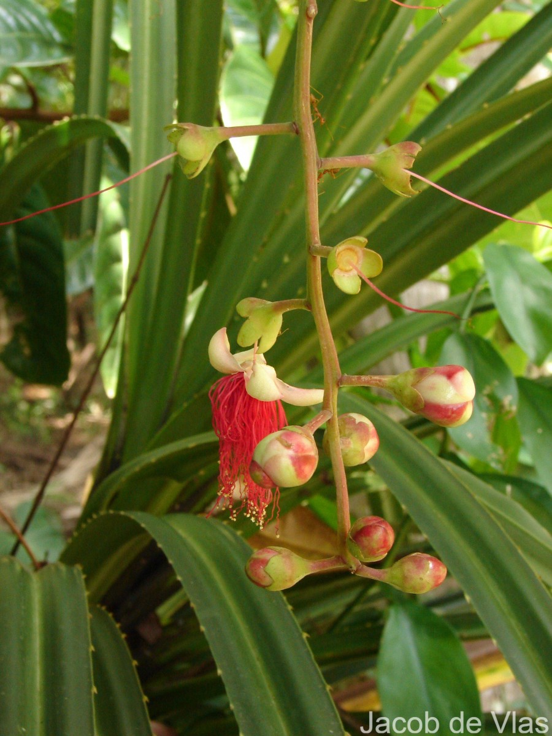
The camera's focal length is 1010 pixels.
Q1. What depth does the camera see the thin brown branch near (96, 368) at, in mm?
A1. 374 millimeters

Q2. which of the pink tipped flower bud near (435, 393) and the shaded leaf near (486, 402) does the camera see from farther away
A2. The shaded leaf

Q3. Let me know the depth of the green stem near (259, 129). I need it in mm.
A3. 232 millimeters

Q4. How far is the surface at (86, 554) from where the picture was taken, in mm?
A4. 368 millimeters

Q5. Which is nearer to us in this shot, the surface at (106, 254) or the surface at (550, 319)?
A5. The surface at (550, 319)

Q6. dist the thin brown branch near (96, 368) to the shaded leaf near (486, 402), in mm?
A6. 145 millimeters

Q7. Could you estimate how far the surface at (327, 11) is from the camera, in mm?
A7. 359 millimeters

